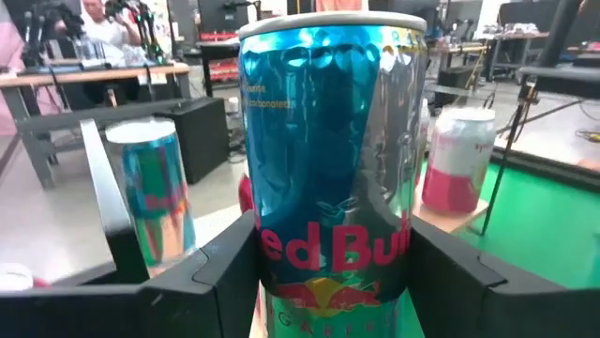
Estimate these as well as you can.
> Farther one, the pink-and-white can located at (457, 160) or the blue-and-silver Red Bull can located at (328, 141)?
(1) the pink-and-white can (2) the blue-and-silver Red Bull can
1
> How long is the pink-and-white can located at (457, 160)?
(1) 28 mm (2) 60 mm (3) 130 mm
3
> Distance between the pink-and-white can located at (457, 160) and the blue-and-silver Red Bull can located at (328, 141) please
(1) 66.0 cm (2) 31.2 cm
2
